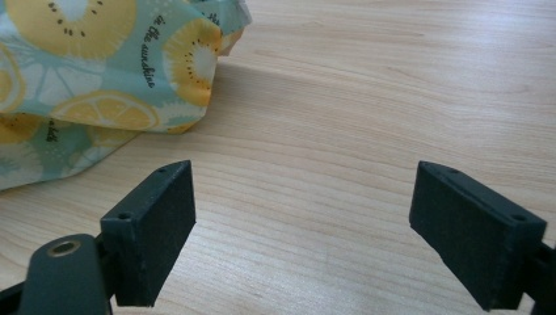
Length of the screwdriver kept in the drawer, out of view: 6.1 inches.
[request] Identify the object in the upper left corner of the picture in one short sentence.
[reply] It is a light blue-green fabric item printed with yellow fruit slices.
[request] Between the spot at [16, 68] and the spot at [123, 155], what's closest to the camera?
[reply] spot at [16, 68]
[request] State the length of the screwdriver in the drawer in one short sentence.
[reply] The screwdriver in the drawer is 6.1 inches long.
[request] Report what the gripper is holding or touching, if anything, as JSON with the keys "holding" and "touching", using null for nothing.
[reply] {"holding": null, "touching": null}
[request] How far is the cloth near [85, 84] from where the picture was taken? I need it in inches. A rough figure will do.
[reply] 6
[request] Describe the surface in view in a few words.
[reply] Light wood-grain tabletop
